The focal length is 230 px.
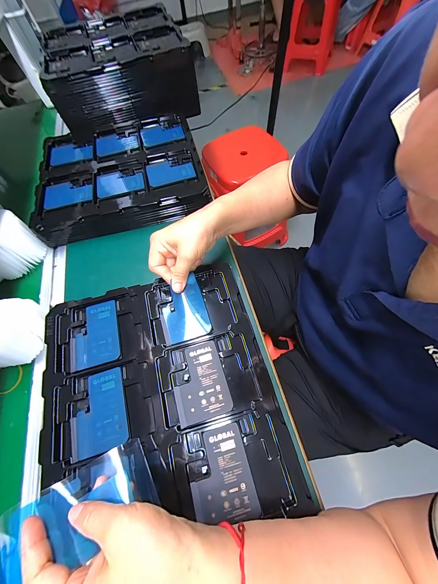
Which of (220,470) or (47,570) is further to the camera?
(220,470)

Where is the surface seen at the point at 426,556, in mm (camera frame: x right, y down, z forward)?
(175, 222, 196)

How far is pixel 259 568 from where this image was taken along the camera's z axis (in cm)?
17.7

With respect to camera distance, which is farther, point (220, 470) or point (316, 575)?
point (220, 470)

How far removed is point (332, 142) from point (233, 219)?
0.494 feet

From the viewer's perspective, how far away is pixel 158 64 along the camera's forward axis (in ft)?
1.612

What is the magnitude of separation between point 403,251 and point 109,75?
0.633 m

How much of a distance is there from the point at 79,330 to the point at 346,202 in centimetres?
37.7

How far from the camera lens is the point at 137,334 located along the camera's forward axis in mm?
328

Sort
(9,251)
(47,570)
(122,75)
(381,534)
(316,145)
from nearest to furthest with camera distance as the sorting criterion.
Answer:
(47,570), (381,534), (316,145), (9,251), (122,75)

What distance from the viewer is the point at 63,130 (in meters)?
0.565

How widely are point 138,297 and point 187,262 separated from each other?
3.80 inches

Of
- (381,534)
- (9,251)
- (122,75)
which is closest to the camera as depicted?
(381,534)

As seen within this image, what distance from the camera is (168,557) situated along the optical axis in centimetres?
16.2

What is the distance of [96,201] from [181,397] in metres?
0.373

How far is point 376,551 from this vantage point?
0.201 m

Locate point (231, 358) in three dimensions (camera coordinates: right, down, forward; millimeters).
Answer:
(16, 89, 309)

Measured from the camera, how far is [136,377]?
304mm

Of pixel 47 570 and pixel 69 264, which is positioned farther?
pixel 69 264

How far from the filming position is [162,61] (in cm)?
48.9

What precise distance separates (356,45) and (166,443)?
2748 millimetres

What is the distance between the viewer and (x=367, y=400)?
0.290 metres

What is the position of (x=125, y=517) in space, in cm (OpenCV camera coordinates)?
(-6.9, 16.7, 17.2)
